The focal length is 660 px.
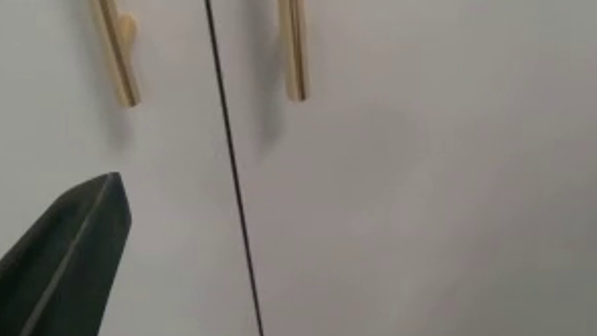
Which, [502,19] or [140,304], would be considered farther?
[140,304]

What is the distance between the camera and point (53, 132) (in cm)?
32.8

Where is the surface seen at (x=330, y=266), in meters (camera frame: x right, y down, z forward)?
(0.020, 0.061, 0.403)

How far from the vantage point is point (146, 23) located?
29.1cm

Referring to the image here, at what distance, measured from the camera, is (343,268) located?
1.328 feet

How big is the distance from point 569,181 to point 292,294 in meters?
0.182

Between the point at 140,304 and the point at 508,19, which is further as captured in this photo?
the point at 140,304

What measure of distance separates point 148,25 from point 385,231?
178 mm

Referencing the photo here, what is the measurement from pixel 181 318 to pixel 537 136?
9.88 inches

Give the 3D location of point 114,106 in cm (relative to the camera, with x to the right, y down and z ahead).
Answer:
(-8.8, -2.9, 31.9)

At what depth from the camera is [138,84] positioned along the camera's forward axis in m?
0.312

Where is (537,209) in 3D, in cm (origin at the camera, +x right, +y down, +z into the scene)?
(13.9, 2.4, 37.8)

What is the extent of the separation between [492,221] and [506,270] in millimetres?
50

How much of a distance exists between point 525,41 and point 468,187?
92 millimetres

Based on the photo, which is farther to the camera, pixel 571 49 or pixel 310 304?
pixel 310 304

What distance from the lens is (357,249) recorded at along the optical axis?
39.4cm

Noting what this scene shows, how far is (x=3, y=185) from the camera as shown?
348 millimetres

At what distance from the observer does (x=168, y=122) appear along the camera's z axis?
1.070ft

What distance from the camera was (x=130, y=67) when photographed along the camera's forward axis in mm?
299

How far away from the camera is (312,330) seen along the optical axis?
0.448 metres

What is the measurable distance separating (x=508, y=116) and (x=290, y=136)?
111mm
